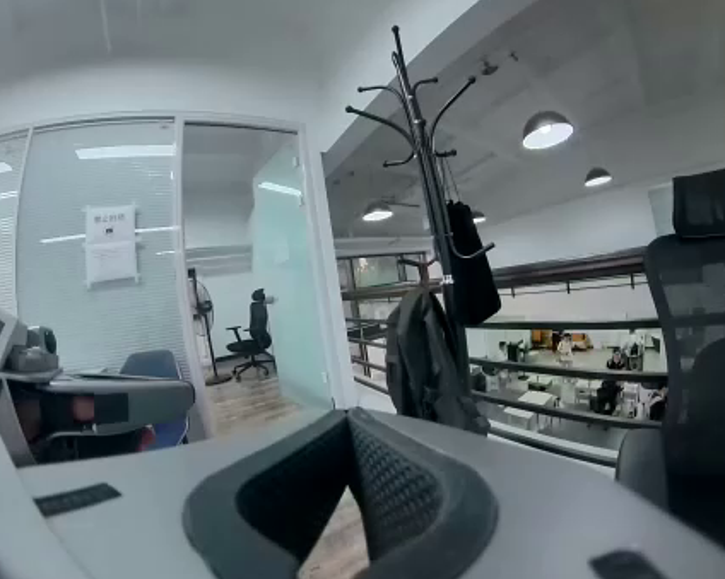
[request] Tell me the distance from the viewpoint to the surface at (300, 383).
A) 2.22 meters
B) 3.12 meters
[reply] A
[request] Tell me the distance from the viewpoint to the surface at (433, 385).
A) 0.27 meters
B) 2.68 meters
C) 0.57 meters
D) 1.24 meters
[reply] C
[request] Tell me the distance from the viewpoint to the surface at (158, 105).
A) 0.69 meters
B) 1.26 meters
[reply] B
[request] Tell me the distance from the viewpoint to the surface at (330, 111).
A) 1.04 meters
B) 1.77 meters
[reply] B
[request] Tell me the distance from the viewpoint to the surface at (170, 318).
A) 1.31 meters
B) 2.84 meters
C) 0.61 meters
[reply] A
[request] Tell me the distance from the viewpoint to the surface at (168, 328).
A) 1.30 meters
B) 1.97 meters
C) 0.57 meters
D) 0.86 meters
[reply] A
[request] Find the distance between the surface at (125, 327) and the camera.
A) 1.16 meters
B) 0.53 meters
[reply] A
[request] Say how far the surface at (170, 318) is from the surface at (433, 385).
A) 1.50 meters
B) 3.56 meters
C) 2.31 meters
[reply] A
